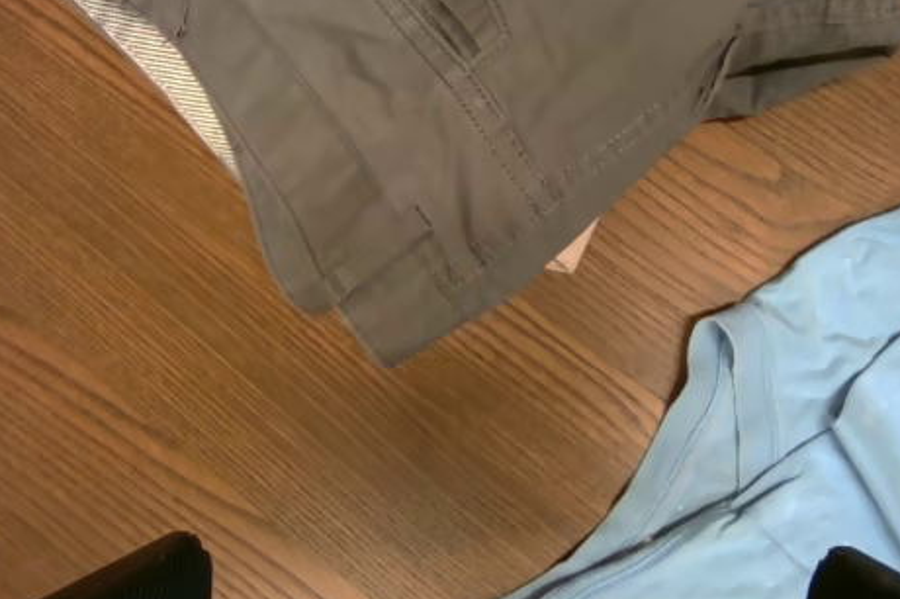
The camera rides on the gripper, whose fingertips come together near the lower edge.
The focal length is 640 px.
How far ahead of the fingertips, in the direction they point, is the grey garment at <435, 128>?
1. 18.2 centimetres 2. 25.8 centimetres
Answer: 1.
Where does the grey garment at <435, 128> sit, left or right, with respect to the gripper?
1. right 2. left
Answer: 2.
